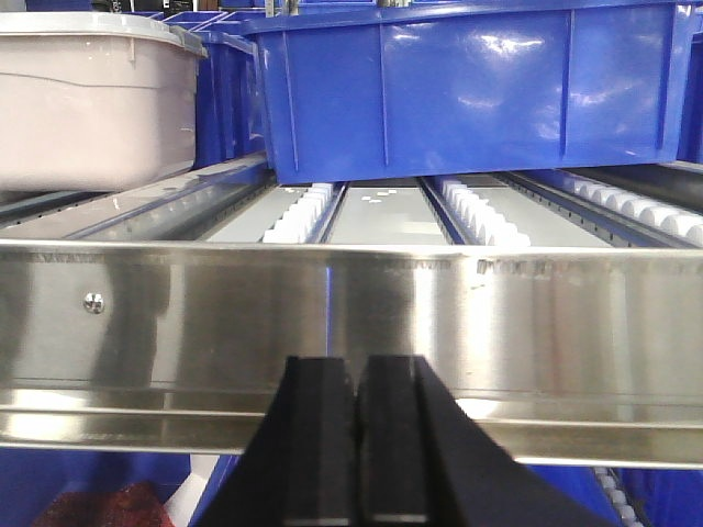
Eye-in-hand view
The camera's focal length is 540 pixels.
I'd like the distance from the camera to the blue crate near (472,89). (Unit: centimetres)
approximately 56.3 centimetres
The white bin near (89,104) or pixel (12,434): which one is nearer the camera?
pixel (12,434)
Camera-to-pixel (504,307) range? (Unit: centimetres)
approximately 22.1 centimetres
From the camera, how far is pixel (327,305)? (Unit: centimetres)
approximately 22.3 centimetres
